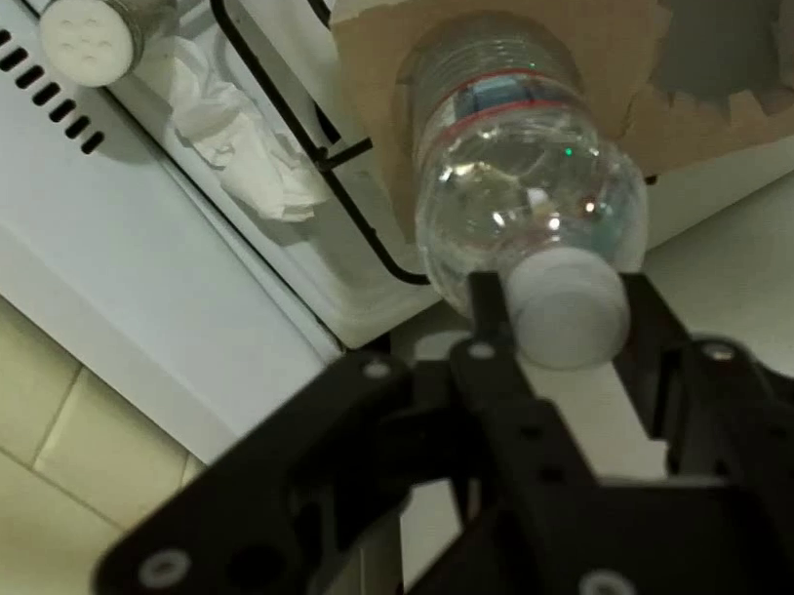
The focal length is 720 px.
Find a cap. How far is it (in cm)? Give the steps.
Position in the image: (564, 286)
Opposite edges: (557, 248), (579, 367)
Apparent size = sqrt((579 - 557)^2 + (367 - 248)^2) = 121 px
Physical size: about 2.7 cm
Distance from the camera = focal length * physical size / apparent size = 720 * 2.7 / 121 = 16.1 cm
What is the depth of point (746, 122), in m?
0.32
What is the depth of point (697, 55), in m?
0.31
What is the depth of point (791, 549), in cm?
7.4
